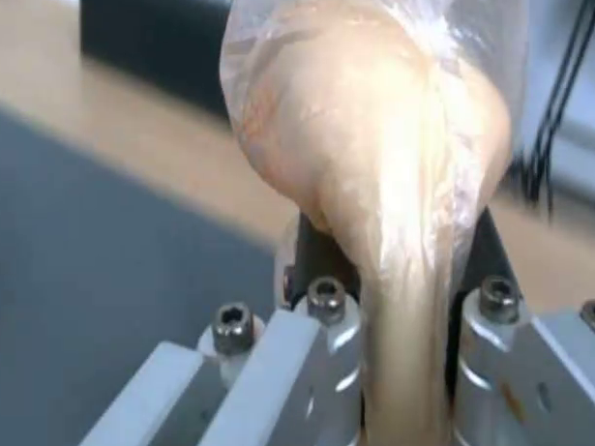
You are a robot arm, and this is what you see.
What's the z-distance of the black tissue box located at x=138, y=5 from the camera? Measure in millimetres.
511 mm
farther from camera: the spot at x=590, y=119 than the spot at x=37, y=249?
yes
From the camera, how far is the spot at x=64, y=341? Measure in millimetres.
294 mm
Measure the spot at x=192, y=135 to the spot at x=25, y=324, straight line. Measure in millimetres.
222 mm
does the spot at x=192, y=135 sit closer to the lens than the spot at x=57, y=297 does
no
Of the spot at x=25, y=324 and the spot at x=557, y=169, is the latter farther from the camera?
yes
